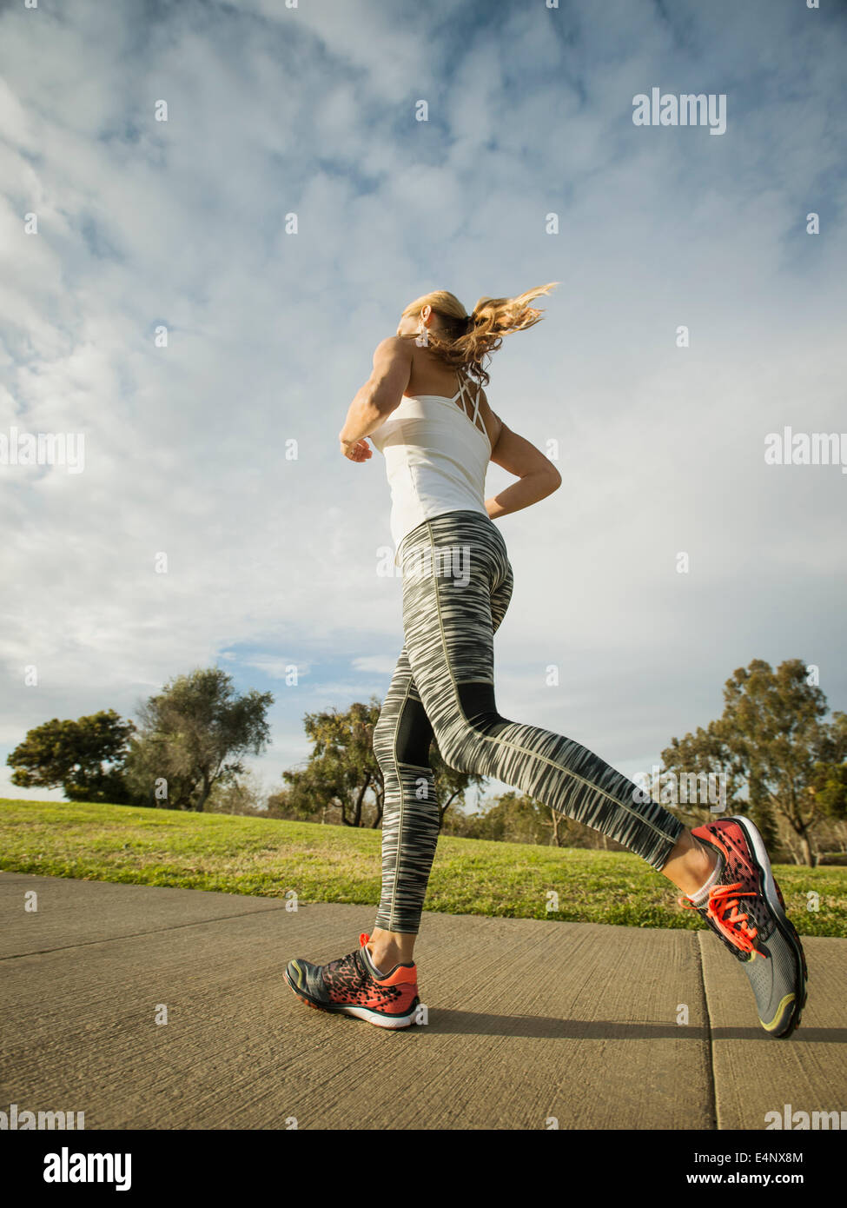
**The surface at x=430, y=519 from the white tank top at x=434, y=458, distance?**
Around 0.14 m

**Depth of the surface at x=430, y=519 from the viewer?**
Around 1.40 m

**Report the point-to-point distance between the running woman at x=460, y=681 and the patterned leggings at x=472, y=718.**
Around 0.06 m

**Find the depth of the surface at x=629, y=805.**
Around 1.13 m

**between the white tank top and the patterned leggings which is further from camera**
The white tank top

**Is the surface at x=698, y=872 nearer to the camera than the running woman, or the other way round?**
The surface at x=698, y=872

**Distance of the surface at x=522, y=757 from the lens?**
Around 1.19 m

